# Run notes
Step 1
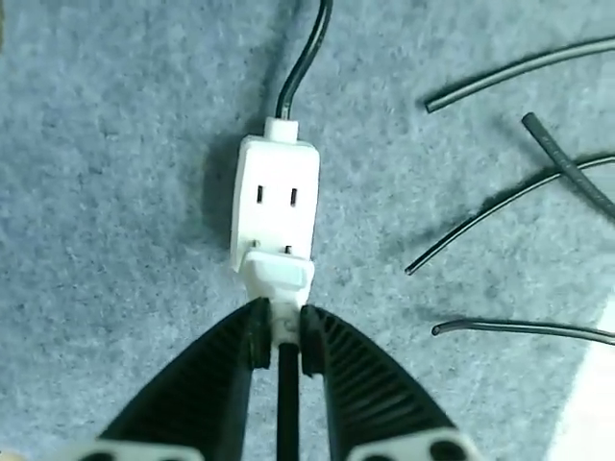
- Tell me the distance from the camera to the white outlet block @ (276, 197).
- 0.150m.
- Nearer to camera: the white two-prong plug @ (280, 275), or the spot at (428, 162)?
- The white two-prong plug @ (280, 275).
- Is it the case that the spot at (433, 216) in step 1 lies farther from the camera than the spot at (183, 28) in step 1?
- Yes.
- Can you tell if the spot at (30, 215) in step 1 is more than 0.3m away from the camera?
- No.
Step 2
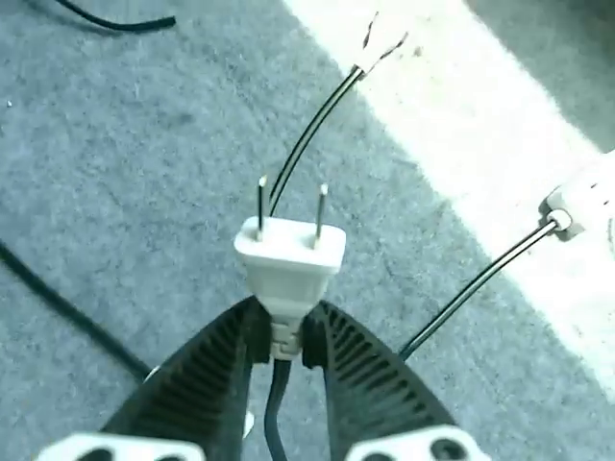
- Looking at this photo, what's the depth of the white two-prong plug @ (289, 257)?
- 0.108m.
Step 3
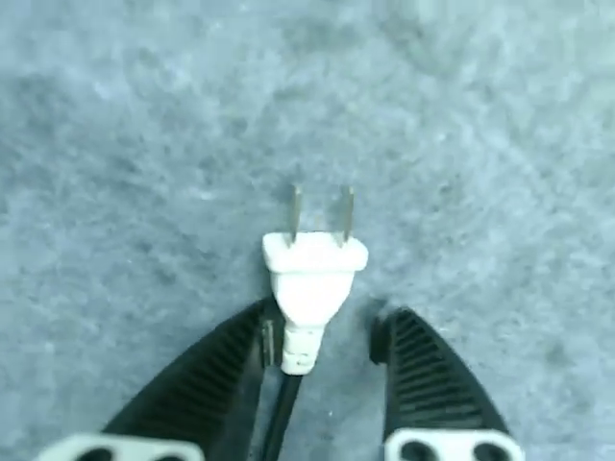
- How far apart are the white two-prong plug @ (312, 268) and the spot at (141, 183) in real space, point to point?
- 0.051m.
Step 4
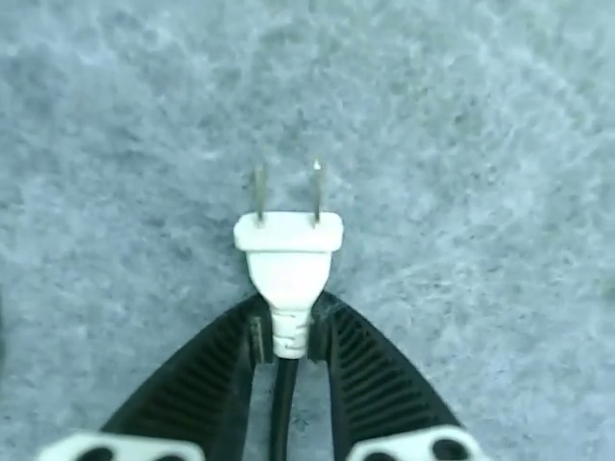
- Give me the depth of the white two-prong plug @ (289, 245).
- 0.110m.
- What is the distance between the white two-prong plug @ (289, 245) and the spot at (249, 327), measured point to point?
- 0.023m.
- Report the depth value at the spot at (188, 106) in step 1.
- 0.154m.
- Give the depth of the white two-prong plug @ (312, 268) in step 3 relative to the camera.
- 0.110m.
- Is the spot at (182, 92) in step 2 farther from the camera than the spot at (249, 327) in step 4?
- Yes.
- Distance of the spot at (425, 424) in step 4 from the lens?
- 0.086m.
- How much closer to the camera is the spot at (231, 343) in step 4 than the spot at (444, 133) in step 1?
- 0.067m.
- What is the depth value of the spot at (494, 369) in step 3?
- 0.139m.
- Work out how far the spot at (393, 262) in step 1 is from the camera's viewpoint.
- 0.186m.
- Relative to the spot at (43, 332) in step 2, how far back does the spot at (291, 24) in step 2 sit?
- 0.044m.
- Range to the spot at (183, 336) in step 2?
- 0.226m.
